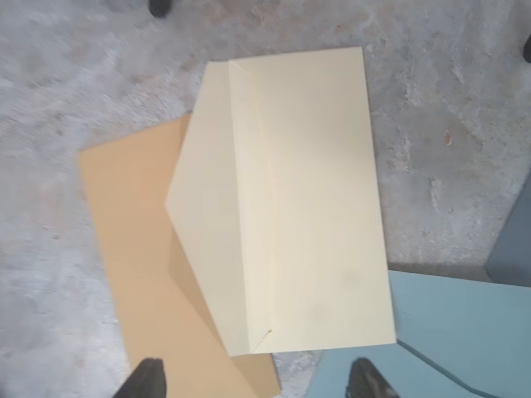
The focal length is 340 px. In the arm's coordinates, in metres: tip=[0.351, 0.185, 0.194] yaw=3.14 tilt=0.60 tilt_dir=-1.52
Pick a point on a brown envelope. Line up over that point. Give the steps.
Brown envelope: pixel (168, 330)
Spot straight below the gripper: (262, 280)
Error right in the picture ~ -0.075 m
Error up in the picture ~ -0.037 m
Picture right, in the arm's axes = (cos(yaw), sin(yaw)) = (cos(3.14), sin(3.14)) = (-1.000, 0.002)
Picture up, in the arm's axes = (-sin(yaw), cos(yaw)) = (-0.002, -1.000)
Move = error right * picture right + error up * picture up = -0.075 * (-1.000, 0.002) + (-0.037) * (-0.002, -1.000) = (0.075, 0.037) m
Goal = tip + move = (0.351, 0.185) + (0.075, 0.037) = (0.426, 0.222) m
Distance to move = sqrt(0.075**2 + 0.037**2) = 0.084 m
Lined up before moving (within 0.02 m)? 0.084 >= 0.02, so no
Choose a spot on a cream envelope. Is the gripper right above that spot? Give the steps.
Cream envelope: pixel (272, 196)
Spot straight below the gripper: (262, 280)
Error right in the picture ~ 0.008 m
Error up in the picture ~ 0.063 m
Picture right, in the arm's axes = (cos(yaw), sin(yaw)) = (cos(3.14), sin(3.14)) = (-1.000, 0.002)
Picture up, in the arm's axes = (-sin(yaw), cos(yaw)) = (-0.002, -1.000)
Move = error right * picture right + error up * picture up = 0.008 * (-1.000, 0.002) + 0.063 * (-0.002, -1.000) = (-0.008, -0.063) m
Goal = tip + move = (0.351, 0.185) + (-0.008, -0.063) = (0.343, 0.122) m
Distance to move = sqrt((-0.008)**2 + (-0.063)**2) = 0.064 m
Lined up (within 0.02 m)? 0.064 >= 0.02, so no
